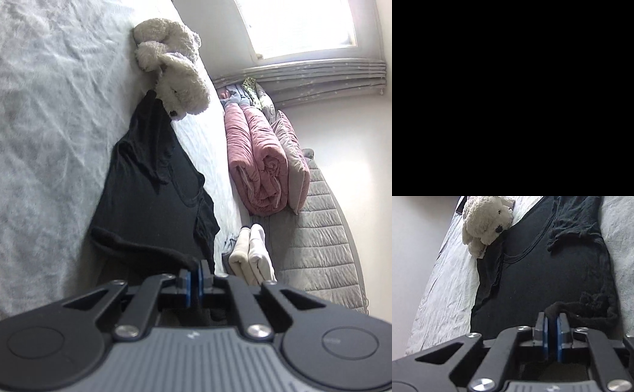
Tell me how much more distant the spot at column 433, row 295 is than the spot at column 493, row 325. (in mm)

672

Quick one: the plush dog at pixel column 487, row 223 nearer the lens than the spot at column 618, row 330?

No.

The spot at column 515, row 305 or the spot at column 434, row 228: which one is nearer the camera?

spot at column 515, row 305

